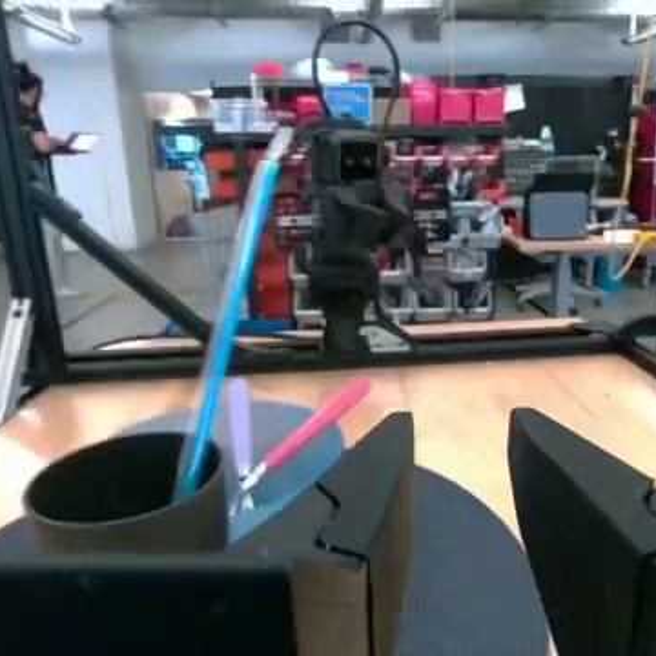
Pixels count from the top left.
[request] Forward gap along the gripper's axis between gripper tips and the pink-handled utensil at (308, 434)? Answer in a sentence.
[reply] In the gripper's forward direction, the gap from the tips to the pink-handled utensil at (308, 434) measures 27.5 cm.
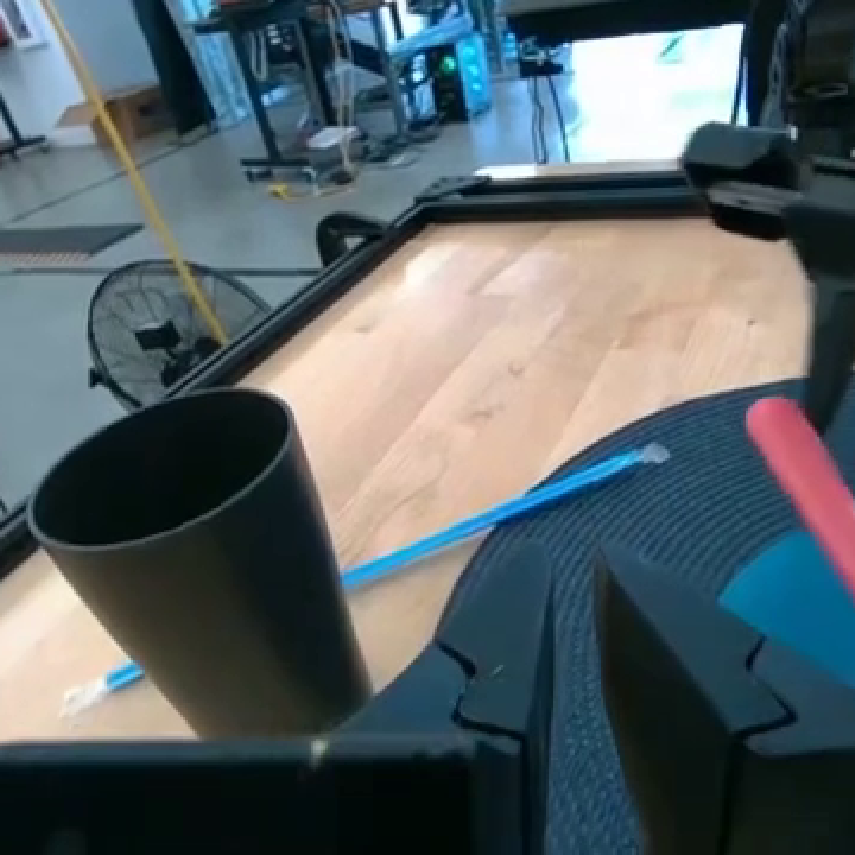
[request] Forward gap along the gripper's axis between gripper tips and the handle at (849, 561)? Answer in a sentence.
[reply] In the gripper's forward direction, the gap from the tips to the handle at (849, 561) measures 9.7 cm.
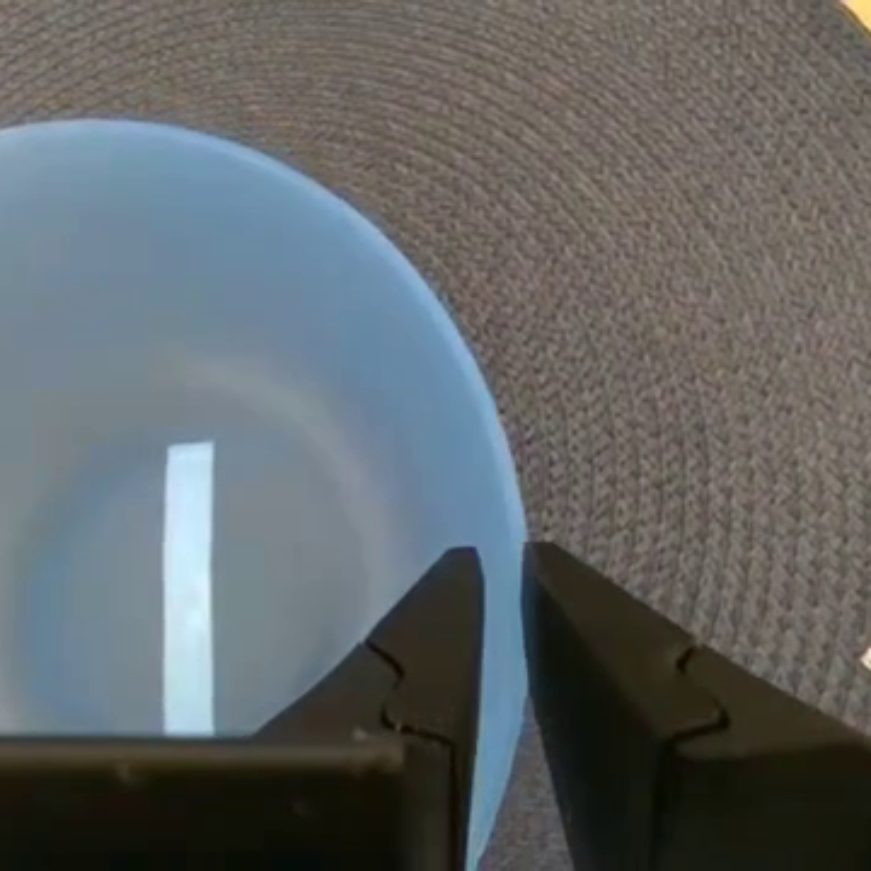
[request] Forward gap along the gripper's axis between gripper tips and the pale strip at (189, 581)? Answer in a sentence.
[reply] In the gripper's forward direction, the gap from the tips to the pale strip at (189, 581) measures 6.2 cm.
